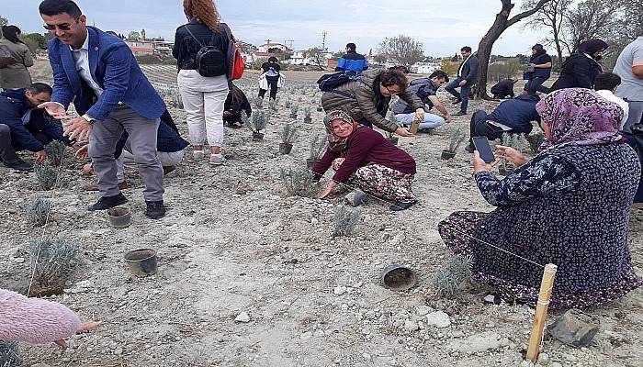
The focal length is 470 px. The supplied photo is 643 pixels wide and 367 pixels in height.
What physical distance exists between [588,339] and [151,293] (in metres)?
2.32

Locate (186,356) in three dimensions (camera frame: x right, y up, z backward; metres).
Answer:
(-0.64, -0.82, -2.25)

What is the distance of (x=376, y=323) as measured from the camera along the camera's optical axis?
2512 mm

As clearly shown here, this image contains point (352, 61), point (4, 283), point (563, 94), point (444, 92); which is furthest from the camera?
point (444, 92)

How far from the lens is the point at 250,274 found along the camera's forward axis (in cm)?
301

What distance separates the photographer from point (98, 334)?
237 centimetres

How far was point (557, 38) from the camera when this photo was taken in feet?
83.1

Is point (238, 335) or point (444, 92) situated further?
point (444, 92)

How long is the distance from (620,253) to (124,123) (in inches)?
131

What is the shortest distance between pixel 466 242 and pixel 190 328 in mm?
1681

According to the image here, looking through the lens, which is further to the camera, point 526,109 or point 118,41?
point 526,109

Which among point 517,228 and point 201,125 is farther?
point 201,125

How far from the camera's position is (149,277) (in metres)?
2.92

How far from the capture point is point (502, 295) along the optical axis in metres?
2.64

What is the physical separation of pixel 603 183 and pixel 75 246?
2.99 metres

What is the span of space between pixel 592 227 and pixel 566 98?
25.3 inches

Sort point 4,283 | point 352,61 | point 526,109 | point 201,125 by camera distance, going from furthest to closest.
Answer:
1. point 352,61
2. point 526,109
3. point 201,125
4. point 4,283

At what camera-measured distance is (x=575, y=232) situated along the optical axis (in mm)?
2320

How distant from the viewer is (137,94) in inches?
137

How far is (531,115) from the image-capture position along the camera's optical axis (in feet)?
20.0

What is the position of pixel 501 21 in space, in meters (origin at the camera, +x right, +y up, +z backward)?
(4.56, 4.10, -11.97)

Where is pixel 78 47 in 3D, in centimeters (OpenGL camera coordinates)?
(-167, 94, -325)

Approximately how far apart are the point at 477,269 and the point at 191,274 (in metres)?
1.74
